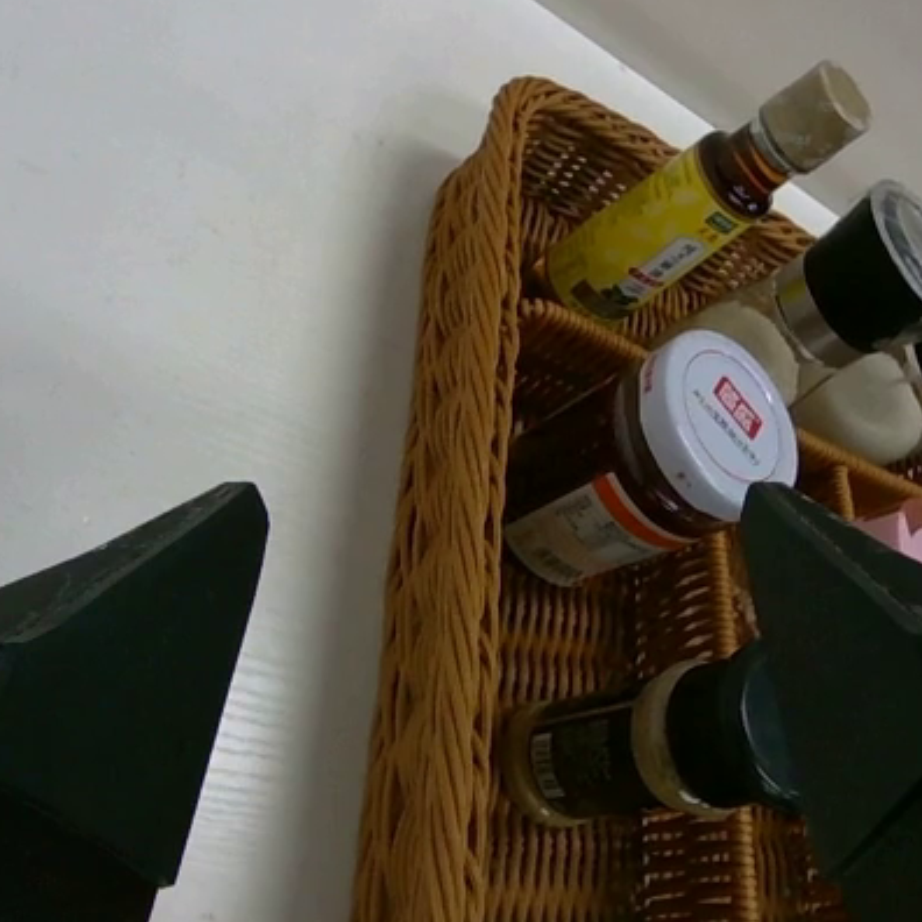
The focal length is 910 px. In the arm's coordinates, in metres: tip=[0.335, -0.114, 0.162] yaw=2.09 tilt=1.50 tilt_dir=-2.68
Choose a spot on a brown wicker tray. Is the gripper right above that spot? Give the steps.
Brown wicker tray: at (459, 874)
Going straight down, the gripper lands at: (180, 707)
Error right in the image ≈ 0.054 m
Error up in the image ≈ -0.043 m
Image right, in the arm's axes = (cos(yaw), sin(yaw)) = (cos(2.09), sin(2.09)) = (-0.496, 0.868)
Image up, in the arm's axes = (-sin(yaw), cos(yaw)) = (-0.868, -0.496)
Move = error right * image right + error up * image up = 0.054 * (-0.496, 0.868) + (-0.043) * (-0.868, -0.496) = (0.011, 0.068) m
Goal = tip + move = (0.335, -0.114) + (0.011, 0.068) = (0.346, -0.046) m
Distance to move = sqrt(0.011^2 + 0.068^2) = 0.069 m
Lined up (within 0.02 m)? 0.069 >= 0.02, so no
